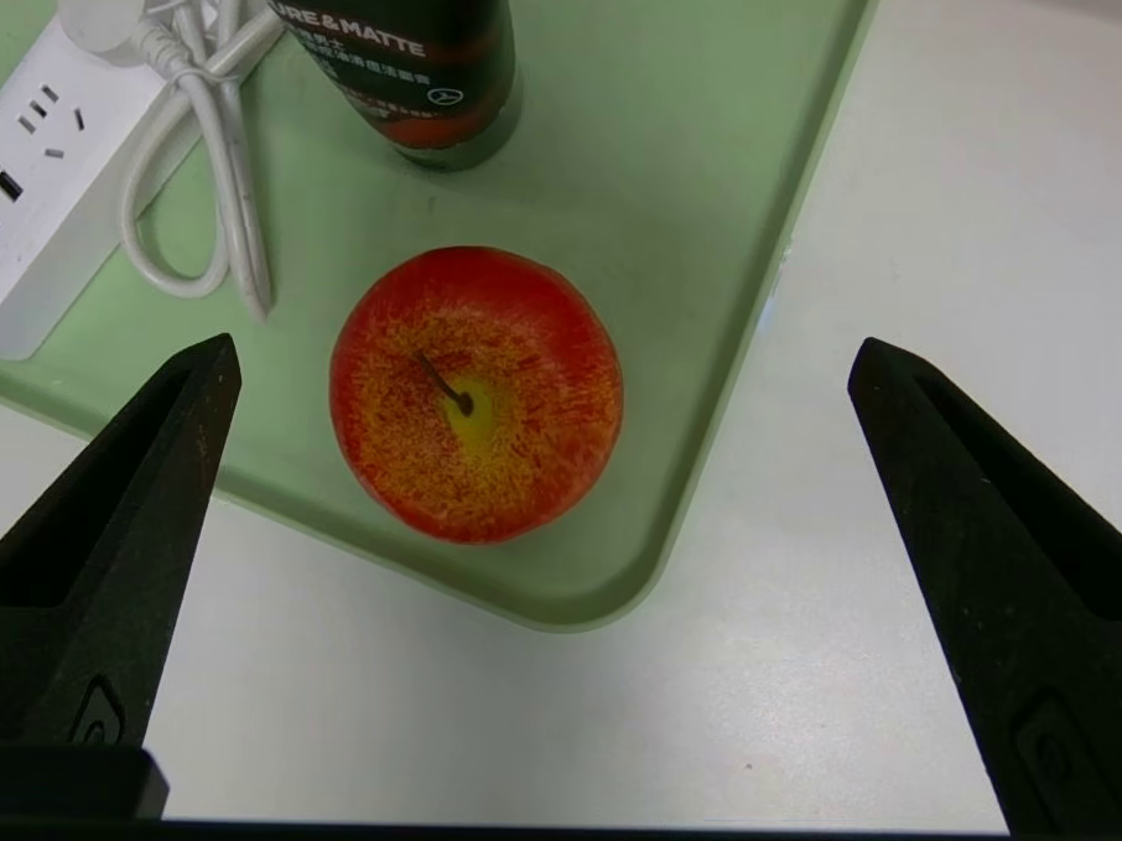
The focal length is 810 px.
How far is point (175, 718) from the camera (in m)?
0.286
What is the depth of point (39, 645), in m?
0.069
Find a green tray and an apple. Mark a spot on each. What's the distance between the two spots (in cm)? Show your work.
Green tray: at (689, 43), depth ≈ 24.9 cm
Apple: at (473, 378), depth ≈ 19.7 cm
Gap across the image ≈ 12.5 cm
Depth gap = 24.9 − 19.7 = 5.2 cm
Straight-line distance = √(gap across the image² + depth gap²) = √(12.5² + 5.2²) = 13.5 cm
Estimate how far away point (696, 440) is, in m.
0.249
